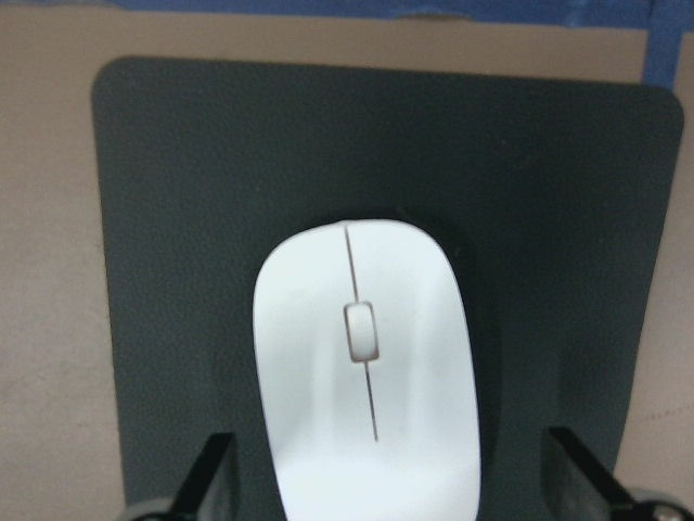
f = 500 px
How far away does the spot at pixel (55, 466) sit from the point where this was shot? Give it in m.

0.177 m

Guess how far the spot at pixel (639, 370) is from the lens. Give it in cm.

18.3 cm

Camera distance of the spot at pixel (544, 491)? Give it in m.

0.145 m

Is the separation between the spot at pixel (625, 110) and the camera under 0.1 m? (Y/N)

N

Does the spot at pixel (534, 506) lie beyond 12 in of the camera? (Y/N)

N

